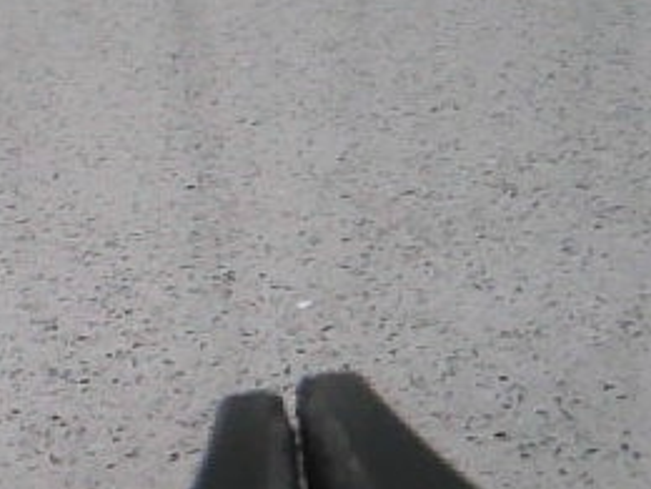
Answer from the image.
<question>Tell me how far into the scene the point at (3, 322) sits, measured from the camera.</question>
<answer>31.4 cm</answer>
<question>Give me the range from the camera to the point at (386, 332).</question>
<answer>30.0 cm</answer>
<question>Depth check: which is nearer the camera, the point at (21, 73) or the point at (261, 369)?</question>
<answer>The point at (261, 369)</answer>
